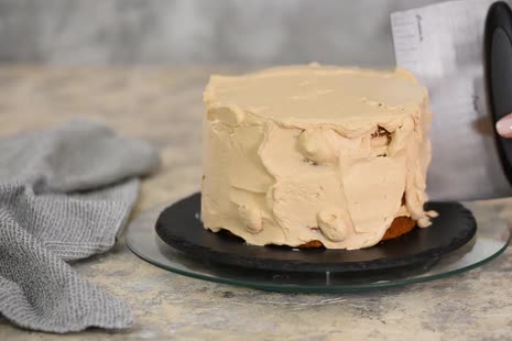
For the cake at (316, 156), the width is 162 mm.
In the real scene, the pastry scraper at (470, 94) and the black scraper handle at (508, 91) are separated by 48 mm, point to point.
The nearer to the camera, of the black cake board and the pastry scraper, is the black cake board.
The longest side of the black cake board is approximately 222 mm.
The camera is separated from the cake at (316, 156) by 978 mm.
